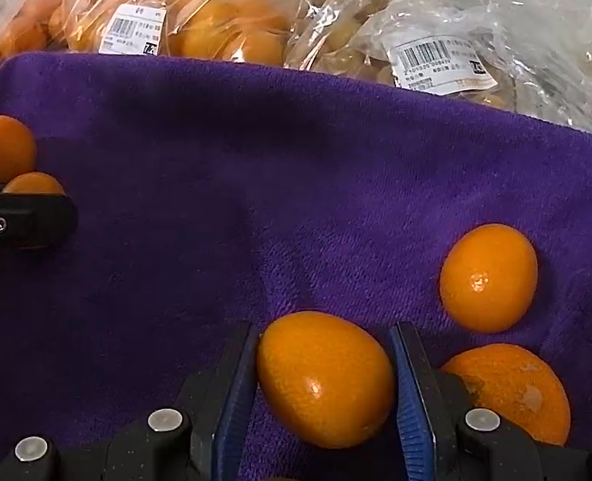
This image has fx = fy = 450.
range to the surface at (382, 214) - 16.9 cm
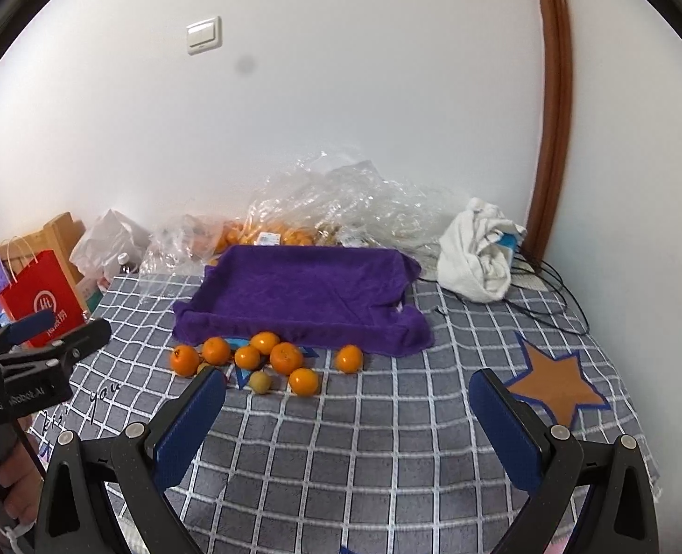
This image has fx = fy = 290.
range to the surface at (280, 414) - 29.5 cm
